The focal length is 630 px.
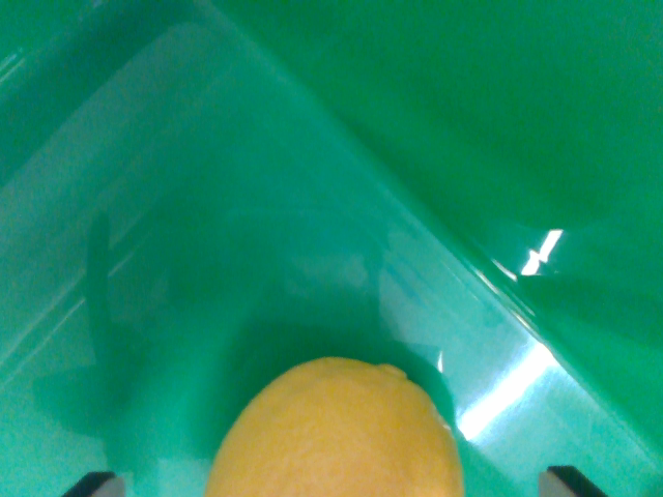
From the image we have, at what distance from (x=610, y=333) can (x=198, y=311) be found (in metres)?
0.103

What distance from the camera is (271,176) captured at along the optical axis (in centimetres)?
16.2

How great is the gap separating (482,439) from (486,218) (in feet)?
0.204

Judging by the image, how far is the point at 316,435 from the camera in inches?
4.73

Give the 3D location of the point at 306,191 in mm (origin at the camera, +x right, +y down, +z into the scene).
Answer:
(-8, -17, 164)

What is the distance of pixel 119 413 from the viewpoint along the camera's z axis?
15.7 cm

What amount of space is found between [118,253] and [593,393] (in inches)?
5.27

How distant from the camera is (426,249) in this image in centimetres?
17.0

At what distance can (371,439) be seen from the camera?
120 millimetres

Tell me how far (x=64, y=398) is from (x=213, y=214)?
0.187 feet

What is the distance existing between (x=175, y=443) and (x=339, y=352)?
47 millimetres

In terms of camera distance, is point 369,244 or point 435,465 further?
point 369,244

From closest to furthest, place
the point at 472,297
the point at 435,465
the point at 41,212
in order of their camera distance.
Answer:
1. the point at 435,465
2. the point at 41,212
3. the point at 472,297

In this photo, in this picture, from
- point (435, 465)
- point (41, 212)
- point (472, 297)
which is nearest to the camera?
point (435, 465)

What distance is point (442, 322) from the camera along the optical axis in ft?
0.561

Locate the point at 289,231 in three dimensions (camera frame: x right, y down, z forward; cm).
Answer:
(-1.2, -0.6, 16.3)

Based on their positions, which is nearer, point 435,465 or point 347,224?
point 435,465

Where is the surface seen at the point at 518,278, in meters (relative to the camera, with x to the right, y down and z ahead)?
(0.048, 0.006, 0.167)

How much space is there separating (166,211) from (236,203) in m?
0.017

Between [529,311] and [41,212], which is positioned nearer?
[41,212]

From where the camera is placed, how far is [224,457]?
13.1cm

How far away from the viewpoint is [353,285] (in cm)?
16.6

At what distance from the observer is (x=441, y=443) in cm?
13.0
